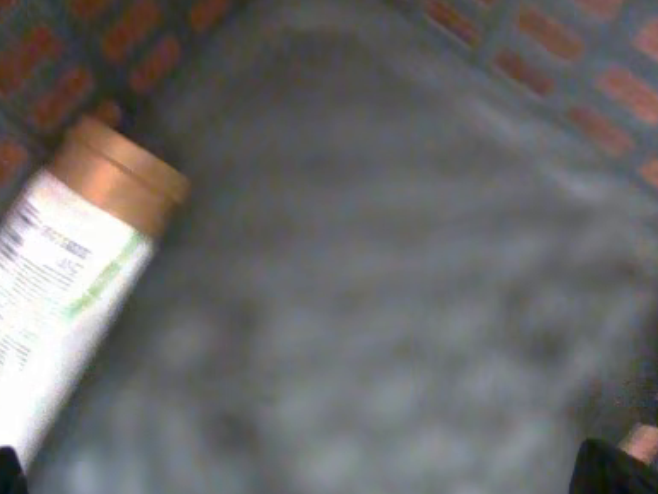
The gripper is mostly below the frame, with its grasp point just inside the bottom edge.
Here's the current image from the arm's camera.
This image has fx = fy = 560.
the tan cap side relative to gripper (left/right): left
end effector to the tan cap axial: 5.4 inches
